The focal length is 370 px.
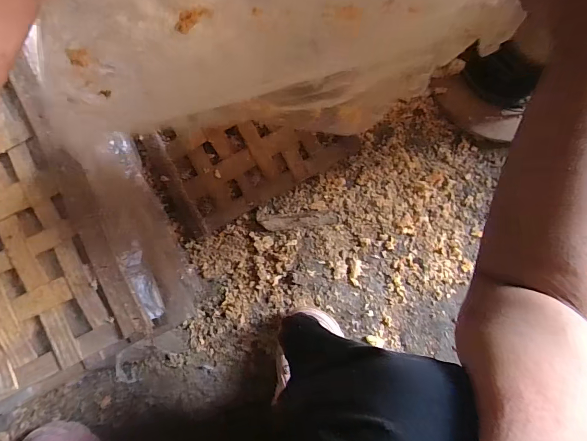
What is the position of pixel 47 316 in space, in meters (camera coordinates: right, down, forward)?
(-0.305, 0.119, 0.462)

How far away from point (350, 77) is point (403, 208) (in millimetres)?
267

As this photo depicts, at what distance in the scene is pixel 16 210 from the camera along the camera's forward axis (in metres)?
0.47

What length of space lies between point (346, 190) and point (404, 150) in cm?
12.9

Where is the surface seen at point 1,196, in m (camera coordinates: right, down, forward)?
(-0.365, -0.030, 0.467)

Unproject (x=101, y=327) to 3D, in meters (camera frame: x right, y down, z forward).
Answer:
(-0.237, 0.132, 0.461)

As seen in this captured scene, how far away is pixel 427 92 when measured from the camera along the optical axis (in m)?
0.68

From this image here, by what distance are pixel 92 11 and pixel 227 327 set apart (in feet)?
1.69

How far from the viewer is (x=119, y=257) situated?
0.46 m

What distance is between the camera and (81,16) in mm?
235

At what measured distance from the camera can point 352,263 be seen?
2.103ft

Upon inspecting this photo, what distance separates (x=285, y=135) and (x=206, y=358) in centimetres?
40.9

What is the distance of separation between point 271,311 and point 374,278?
18.6 cm

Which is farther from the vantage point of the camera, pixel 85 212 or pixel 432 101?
pixel 432 101

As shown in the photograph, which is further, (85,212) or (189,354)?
(189,354)

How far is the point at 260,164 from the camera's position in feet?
2.14

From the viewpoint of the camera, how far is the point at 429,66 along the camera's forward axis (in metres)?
0.46

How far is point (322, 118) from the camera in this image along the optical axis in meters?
0.56

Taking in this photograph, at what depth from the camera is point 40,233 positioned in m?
0.47

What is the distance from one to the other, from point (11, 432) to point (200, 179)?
1.747 feet

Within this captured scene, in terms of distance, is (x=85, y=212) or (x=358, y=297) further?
(x=358, y=297)
